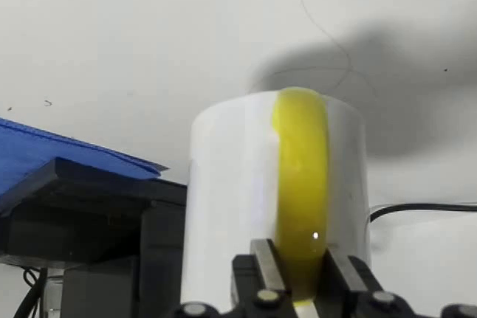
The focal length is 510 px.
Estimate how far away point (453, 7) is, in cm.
23.4
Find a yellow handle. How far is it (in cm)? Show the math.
Position in the image: (300, 116)
Opposite edges: (299, 88), (302, 299)
Size in the image = √((302 − 299)² + (299 − 88)²) = 211 px
Actual size ≈ 7.2 cm
Distance from the camera = focal length × actual size ÷ size in the image = 510 × 7.2 ÷ 211 = 17.4 cm
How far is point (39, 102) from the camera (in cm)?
34.3
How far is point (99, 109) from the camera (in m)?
0.35
